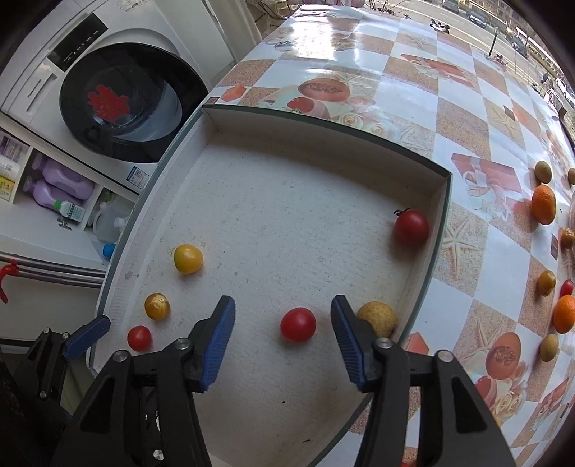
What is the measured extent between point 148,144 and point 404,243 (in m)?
0.760

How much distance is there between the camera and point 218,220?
0.166 metres

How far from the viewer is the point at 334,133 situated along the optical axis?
5.28 inches

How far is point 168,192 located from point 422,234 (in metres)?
0.201

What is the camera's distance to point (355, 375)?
69 mm

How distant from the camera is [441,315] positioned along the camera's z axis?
0.385 ft

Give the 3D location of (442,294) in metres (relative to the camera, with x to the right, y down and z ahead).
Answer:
(0.111, 0.034, 0.120)

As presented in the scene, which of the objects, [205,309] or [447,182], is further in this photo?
[205,309]

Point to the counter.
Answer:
(464, 118)

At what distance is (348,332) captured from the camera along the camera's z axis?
85 mm

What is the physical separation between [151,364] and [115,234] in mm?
867

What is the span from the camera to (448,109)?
14.4 centimetres

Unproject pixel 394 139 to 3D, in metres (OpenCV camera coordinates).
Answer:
(0.093, -0.088, 0.151)

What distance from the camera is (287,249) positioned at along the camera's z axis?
14.8cm

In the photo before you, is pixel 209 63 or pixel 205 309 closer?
pixel 205 309

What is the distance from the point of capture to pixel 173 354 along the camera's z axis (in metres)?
0.068

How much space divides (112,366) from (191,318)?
9.8cm

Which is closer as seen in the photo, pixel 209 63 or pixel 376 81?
pixel 376 81
